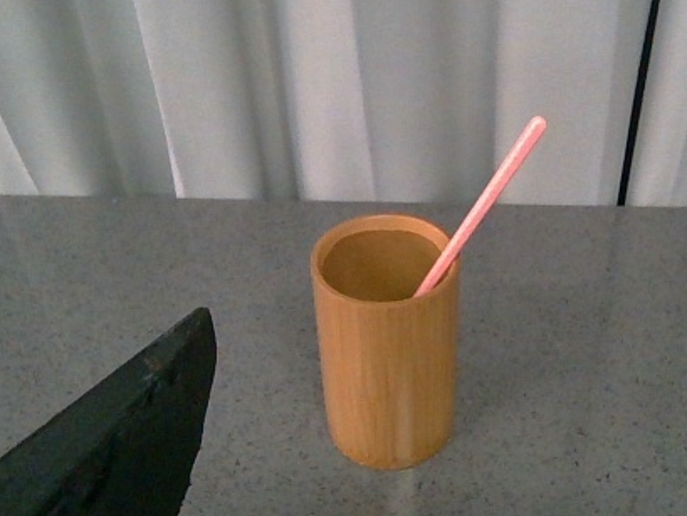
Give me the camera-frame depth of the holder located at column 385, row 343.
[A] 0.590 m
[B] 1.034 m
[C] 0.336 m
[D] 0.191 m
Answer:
[C]
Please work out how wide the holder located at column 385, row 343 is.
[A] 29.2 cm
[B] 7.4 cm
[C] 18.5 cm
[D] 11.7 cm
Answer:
[B]
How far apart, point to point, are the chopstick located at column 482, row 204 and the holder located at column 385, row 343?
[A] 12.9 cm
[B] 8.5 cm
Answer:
[B]
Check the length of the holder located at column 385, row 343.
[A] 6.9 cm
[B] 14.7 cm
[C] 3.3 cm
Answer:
[B]
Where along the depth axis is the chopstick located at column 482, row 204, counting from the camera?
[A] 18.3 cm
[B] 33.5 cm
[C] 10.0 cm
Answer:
[B]
